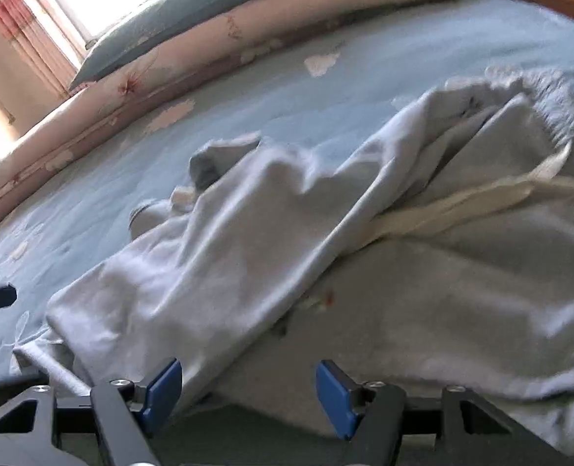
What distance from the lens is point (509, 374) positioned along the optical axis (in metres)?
0.142

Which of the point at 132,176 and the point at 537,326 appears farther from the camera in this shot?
the point at 132,176

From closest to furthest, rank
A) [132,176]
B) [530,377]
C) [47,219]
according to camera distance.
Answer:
[530,377] < [132,176] < [47,219]

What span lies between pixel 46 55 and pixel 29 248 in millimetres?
2240

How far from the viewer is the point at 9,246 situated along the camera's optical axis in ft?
2.438

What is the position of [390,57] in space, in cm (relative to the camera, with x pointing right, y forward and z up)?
(17.0, 52.3, 28.5)

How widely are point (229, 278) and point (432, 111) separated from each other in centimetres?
18.2

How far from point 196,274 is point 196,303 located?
0.018 m

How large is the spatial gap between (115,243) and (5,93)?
2712mm

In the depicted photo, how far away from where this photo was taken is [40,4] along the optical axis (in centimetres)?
181.4

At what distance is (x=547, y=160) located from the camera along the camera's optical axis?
19.4cm

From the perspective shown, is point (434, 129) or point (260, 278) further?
point (434, 129)

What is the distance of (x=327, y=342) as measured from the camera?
7.58 inches

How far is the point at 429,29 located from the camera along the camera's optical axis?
1.875 ft

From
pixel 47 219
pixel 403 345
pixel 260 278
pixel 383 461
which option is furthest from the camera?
pixel 47 219

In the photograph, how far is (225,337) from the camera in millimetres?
187

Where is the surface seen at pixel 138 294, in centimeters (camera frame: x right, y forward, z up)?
(-9.9, 22.6, -4.0)

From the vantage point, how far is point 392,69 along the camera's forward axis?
483 mm

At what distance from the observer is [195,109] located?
2.445 feet

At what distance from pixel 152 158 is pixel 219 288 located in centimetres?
50.7

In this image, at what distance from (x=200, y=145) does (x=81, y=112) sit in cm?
64.6

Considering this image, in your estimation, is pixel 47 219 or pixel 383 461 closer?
pixel 383 461

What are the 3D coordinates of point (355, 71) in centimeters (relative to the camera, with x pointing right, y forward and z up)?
(11.1, 52.8, 25.5)
